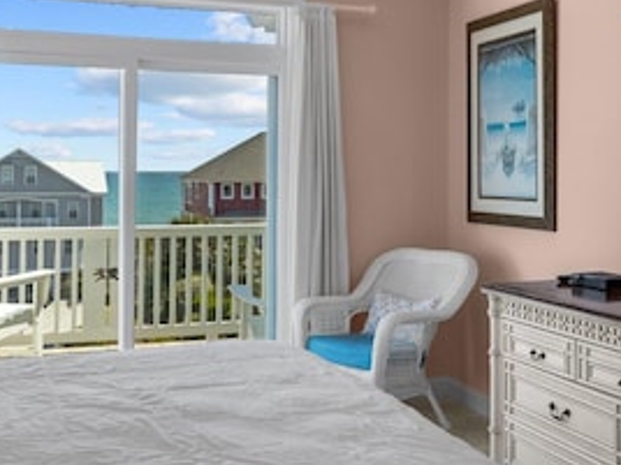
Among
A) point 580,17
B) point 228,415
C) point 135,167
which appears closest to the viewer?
point 228,415

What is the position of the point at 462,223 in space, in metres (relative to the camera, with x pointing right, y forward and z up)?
(0.89, 5.08, 0.06)

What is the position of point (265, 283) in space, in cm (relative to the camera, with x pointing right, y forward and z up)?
(-26, 509, -29)

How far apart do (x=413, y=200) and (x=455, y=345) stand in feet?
2.96

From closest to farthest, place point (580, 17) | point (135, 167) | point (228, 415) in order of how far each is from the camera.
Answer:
point (228, 415) → point (580, 17) → point (135, 167)

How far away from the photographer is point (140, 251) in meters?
4.87

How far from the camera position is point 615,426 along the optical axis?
300 centimetres

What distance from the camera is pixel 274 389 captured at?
2.57 metres

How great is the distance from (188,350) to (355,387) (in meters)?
0.73

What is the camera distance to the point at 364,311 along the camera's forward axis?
195 inches

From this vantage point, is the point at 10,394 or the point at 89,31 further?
the point at 89,31

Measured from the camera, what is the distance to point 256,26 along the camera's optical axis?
491 cm

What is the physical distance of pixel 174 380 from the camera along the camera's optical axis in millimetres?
2661

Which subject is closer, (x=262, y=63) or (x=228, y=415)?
(x=228, y=415)

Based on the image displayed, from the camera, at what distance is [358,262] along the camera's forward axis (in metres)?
5.10

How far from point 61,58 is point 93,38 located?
0.20 m

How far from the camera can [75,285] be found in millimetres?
4786

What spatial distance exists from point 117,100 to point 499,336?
2408 mm

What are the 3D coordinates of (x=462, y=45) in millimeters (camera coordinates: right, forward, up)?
(893, 5006, 1105)

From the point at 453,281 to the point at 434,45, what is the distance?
151 centimetres

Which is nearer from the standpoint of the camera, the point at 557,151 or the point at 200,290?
the point at 557,151

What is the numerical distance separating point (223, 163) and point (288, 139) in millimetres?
398

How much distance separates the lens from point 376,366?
4161 mm
